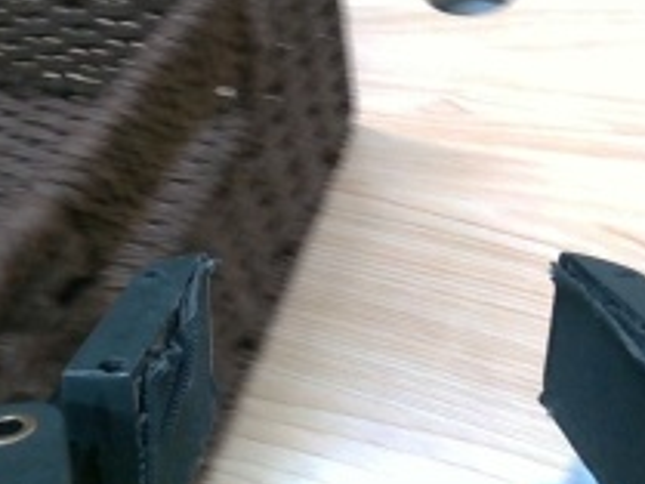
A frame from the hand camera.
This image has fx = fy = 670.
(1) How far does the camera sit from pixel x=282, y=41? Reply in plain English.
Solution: Pixel x=282, y=41 has a depth from the camera of 0.23 m.
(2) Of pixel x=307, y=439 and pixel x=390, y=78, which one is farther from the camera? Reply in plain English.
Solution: Comparing how far pixel x=390, y=78 and pixel x=307, y=439 are from the camera, the farther is pixel x=390, y=78.
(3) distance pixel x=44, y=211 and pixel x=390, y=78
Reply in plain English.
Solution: Measured in 3D, the distance from pixel x=44, y=211 to pixel x=390, y=78 is 0.23 m.
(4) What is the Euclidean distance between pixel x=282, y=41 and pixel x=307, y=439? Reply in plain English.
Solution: The 3D distance between pixel x=282, y=41 and pixel x=307, y=439 comes to 0.13 m.
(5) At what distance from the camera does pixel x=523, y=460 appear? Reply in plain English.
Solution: Pixel x=523, y=460 appears at a camera distance of 0.20 m.
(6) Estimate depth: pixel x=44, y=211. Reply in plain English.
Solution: The camera is separated from pixel x=44, y=211 by 0.14 m.
